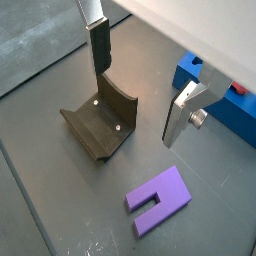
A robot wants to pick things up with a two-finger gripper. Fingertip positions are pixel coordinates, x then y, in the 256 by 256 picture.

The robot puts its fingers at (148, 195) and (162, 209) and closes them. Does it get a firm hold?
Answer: No

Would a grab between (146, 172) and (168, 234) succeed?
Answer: Yes

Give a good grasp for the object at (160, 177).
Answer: [[146, 176], [168, 228]]

